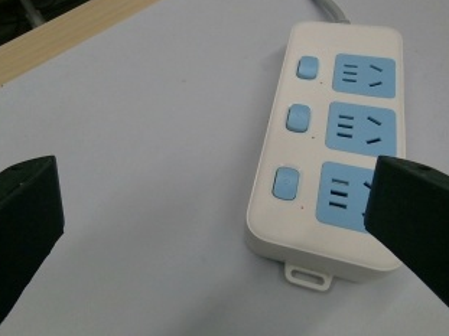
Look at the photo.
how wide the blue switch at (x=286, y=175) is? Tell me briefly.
From the image, the width of the blue switch at (x=286, y=175) is estimated at 0.012 meters.
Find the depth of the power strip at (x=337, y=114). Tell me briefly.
The power strip at (x=337, y=114) is at a depth of 0.177 meters.
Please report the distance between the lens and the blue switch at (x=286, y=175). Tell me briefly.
Seen from the camera, the blue switch at (x=286, y=175) lies at a depth of 0.160 meters.
